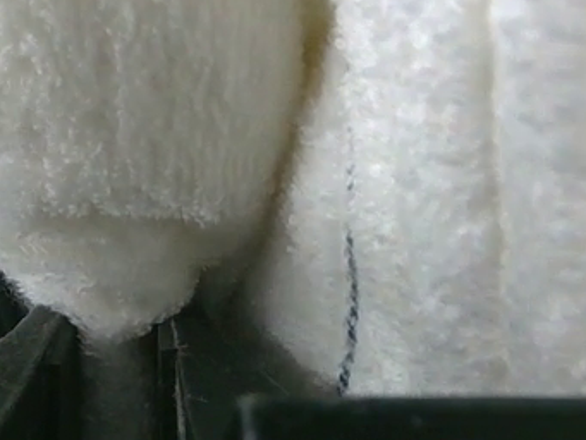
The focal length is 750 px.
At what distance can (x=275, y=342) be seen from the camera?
12.5 cm

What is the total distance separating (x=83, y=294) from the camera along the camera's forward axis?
11.0 centimetres

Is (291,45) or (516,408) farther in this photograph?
(291,45)

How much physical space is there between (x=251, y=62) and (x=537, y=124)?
0.04 meters

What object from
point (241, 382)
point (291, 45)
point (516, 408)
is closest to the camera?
point (516, 408)

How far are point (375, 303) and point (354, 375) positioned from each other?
0.041 ft

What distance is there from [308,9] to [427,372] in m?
0.06

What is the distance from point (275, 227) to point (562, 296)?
0.146 ft

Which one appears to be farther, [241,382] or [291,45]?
[291,45]

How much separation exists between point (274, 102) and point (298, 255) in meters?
0.02

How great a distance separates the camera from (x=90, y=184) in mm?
105

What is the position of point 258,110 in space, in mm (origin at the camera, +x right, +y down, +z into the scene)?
(-5, -16, 112)

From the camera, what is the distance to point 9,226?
0.11m

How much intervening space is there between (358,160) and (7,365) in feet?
0.18

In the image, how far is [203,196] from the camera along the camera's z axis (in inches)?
4.44

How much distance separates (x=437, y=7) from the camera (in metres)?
0.09

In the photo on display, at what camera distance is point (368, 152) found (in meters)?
0.10

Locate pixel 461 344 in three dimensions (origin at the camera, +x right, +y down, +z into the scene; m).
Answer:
(0.021, 0.016, 0.103)

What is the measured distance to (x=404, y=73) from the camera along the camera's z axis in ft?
0.32

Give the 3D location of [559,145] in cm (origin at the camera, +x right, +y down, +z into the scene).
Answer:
(2.9, -0.8, 8.9)

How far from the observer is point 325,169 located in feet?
0.37

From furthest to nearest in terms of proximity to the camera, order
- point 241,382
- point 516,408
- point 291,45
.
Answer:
point 291,45 > point 241,382 > point 516,408
